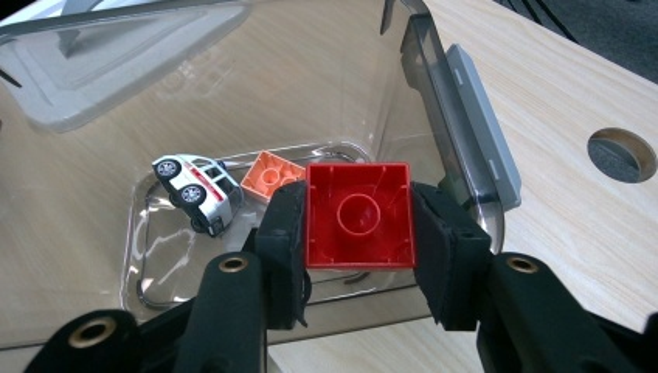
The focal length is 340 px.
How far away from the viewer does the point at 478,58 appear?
31.0 centimetres

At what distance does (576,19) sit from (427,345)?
4.640 ft

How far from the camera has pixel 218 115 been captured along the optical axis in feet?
0.981

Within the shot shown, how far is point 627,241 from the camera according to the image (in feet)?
0.774

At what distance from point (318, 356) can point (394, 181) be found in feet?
0.525

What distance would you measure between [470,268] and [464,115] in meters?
0.081

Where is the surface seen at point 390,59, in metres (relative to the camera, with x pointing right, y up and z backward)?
(0.034, 0.070, -0.186)

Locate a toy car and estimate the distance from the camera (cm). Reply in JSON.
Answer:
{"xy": [194, 190], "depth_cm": 21.9}

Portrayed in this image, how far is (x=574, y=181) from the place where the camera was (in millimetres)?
257

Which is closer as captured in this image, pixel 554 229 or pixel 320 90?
pixel 554 229

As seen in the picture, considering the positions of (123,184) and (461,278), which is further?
(123,184)

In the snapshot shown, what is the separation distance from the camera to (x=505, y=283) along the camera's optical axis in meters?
0.065

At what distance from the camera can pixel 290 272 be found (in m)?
0.076

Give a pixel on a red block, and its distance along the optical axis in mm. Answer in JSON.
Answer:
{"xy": [357, 213], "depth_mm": 106}

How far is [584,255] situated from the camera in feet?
0.767

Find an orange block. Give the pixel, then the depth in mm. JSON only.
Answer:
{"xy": [267, 176], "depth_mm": 246}

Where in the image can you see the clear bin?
(466,100)

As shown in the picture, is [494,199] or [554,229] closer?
[494,199]

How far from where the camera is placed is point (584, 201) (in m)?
0.250

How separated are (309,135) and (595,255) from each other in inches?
8.95

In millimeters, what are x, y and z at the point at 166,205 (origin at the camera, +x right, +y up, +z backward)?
(-128, -16, -266)
